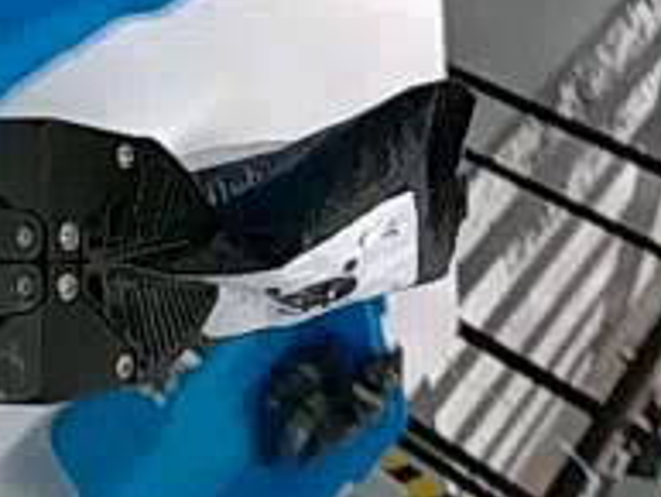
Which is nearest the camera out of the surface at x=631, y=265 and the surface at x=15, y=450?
The surface at x=15, y=450
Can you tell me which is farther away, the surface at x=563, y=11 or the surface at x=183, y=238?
The surface at x=563, y=11
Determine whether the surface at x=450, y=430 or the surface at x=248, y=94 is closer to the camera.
The surface at x=248, y=94
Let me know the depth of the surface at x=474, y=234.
2.93 metres
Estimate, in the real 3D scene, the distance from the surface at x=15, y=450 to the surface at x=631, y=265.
5.97 metres
